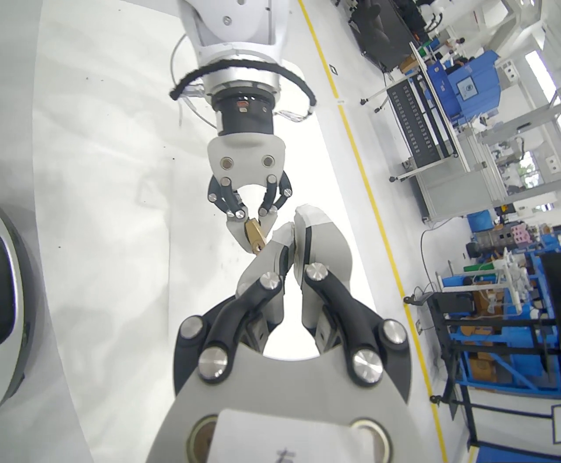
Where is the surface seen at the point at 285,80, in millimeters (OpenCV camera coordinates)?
(12, -395, 578)

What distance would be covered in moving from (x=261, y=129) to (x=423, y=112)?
2814 millimetres

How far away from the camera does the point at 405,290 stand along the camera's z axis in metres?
2.036

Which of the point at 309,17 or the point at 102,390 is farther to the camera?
the point at 309,17

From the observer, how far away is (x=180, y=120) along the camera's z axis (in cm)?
37.0

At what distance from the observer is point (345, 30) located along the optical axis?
3.200 metres

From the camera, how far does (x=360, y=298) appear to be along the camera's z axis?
0.534m

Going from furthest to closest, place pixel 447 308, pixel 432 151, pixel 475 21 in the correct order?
pixel 475 21
pixel 432 151
pixel 447 308

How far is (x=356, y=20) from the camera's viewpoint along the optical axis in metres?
3.414

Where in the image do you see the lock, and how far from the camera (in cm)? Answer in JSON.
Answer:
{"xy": [253, 234], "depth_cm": 24.3}

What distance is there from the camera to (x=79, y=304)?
23.6cm

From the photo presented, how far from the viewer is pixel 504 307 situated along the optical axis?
209.0cm

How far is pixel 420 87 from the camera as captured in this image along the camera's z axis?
7.268 feet

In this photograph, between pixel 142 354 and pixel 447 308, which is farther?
pixel 447 308

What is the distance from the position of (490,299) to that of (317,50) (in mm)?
3475

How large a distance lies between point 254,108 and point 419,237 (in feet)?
9.878

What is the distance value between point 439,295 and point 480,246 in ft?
11.295

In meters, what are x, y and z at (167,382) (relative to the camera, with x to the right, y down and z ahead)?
(-0.153, 0.219, 0.266)
